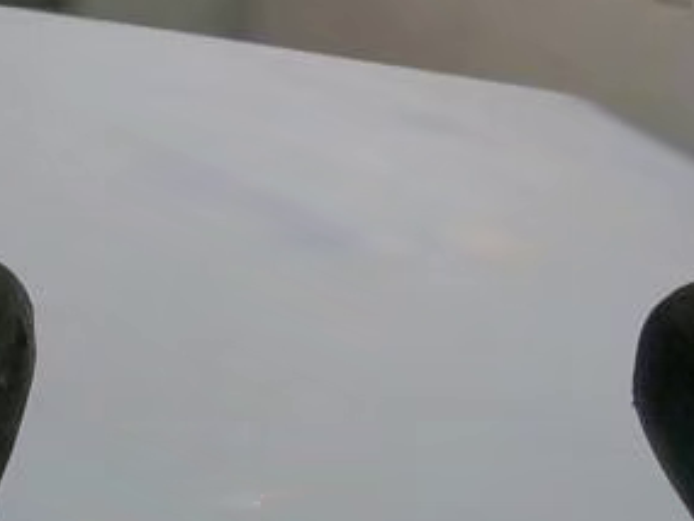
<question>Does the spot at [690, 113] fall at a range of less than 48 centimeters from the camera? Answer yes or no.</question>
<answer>No</answer>
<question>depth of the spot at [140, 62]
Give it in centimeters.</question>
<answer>~66.5 centimeters</answer>
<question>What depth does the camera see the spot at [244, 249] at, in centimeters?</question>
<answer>~40.7 centimeters</answer>
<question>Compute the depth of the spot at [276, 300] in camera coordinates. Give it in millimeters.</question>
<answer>~371 millimeters</answer>
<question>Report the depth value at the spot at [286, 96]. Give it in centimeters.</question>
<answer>~69.9 centimeters</answer>
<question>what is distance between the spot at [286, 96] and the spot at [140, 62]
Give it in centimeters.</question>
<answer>~10.5 centimeters</answer>
